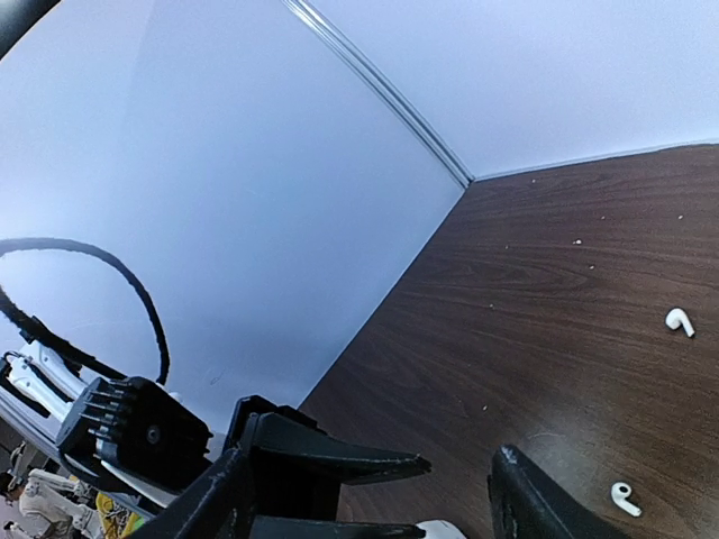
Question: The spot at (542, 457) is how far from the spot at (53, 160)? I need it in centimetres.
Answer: Approximately 84.3 centimetres

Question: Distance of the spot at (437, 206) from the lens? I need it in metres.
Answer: Approximately 0.836 metres

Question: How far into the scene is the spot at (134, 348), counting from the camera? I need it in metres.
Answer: Approximately 0.596 metres

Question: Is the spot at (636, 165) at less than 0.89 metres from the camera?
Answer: Yes

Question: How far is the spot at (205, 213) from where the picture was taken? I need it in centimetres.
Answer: Approximately 64.1 centimetres

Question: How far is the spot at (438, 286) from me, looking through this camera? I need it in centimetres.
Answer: Approximately 61.5 centimetres

